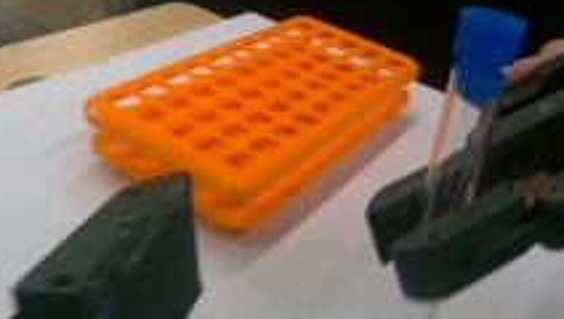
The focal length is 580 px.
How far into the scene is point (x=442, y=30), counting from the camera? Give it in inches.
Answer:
44.4 in
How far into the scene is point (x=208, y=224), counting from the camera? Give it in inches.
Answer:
14.0 in
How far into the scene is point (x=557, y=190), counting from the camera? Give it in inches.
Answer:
5.9 in
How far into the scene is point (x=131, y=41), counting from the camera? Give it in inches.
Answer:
23.7 in
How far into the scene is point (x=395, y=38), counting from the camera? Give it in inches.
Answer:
47.8 in
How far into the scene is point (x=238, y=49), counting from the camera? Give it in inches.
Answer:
17.9 in
